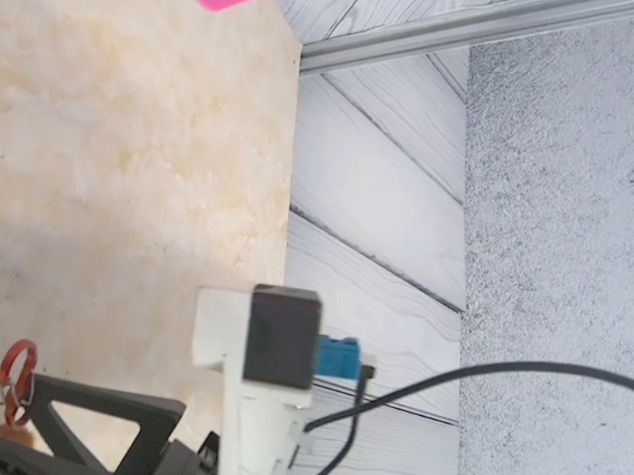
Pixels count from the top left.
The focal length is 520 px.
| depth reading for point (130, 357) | 0.372 meters. |
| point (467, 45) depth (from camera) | 0.720 meters. |
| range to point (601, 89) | 0.700 meters. |
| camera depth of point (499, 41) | 0.711 meters. |
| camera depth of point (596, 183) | 0.682 meters. |
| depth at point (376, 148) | 0.709 meters. |
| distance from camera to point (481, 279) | 0.686 meters. |
